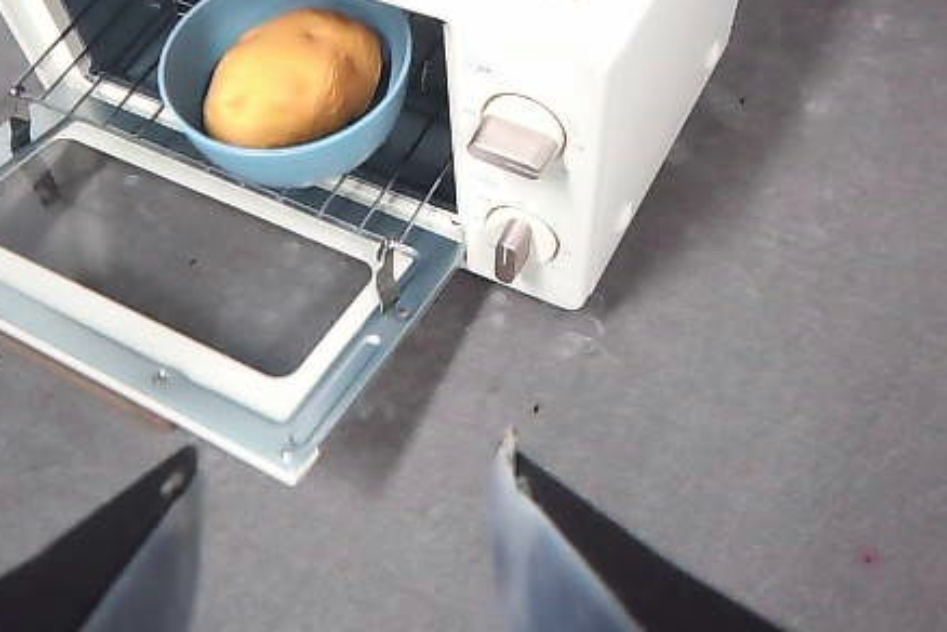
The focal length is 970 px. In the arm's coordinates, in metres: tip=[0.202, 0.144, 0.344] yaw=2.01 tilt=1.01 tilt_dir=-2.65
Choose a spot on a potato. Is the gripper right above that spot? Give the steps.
Potato: pixel (290, 76)
Where the gripper would land: below the image
Gap right in the image ~ -0.041 m
Gap up in the image ~ 0.284 m
Image right, in the arm's axes = (cos(yaw), sin(yaw)) = (cos(2.01), sin(2.01)) = (-0.425, 0.905)
Image up, in the arm's axes = (-sin(yaw), cos(yaw)) = (-0.905, -0.425)
Move = gap right * image right + gap up * image up = -0.041 * (-0.425, 0.905) + 0.284 * (-0.905, -0.425) = (-0.240, -0.158) m
New position = tip + move = (0.202, 0.144) + (-0.240, -0.158) = (-0.038, -0.014) m
Distance to move = sqrt((-0.240)**2 + (-0.158)**2) = 0.287 m
Lined up (within 0.02 m)? 0.287 >= 0.02, so no
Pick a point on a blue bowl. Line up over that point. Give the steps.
Blue bowl: pixel (282, 159)
Where the gripper would land: below the image
Gap right in the image ~ -0.045 m
Gap up in the image ~ 0.239 m
Image right, in the arm's axes = (cos(yaw), sin(yaw)) = (cos(2.01), sin(2.01)) = (-0.425, 0.905)
Image up, in the arm's axes = (-sin(yaw), cos(yaw)) = (-0.905, -0.425)
Move = gap right * image right + gap up * image up = -0.045 * (-0.425, 0.905) + 0.239 * (-0.905, -0.425) = (-0.197, -0.142) m
New position = tip + move = (0.202, 0.144) + (-0.197, -0.142) = (0.005, 0.002) m
Distance to move = sqrt((-0.197)**2 + (-0.142)**2) = 0.243 m
Lined up before moving (within 0.02 m)? 0.243 >= 0.02, so no
